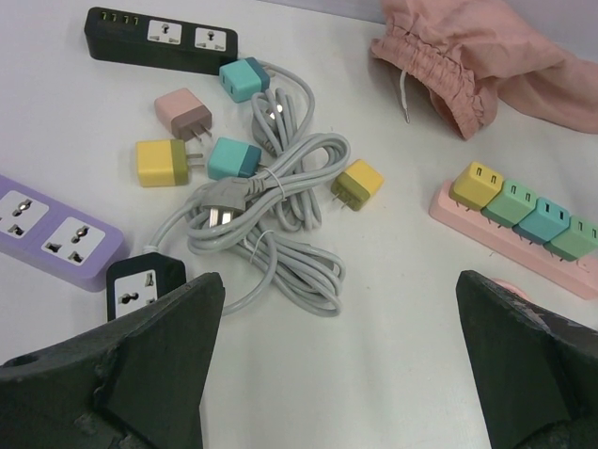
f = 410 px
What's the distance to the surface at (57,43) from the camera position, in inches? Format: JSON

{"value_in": 18.7}

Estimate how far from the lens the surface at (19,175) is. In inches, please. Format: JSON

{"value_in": 15.6}

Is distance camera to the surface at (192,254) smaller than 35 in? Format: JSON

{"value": true}

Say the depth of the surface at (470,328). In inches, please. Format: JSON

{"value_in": 5.0}

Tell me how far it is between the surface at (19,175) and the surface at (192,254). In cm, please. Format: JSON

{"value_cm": 17.0}

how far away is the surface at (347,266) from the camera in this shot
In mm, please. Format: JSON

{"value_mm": 413}

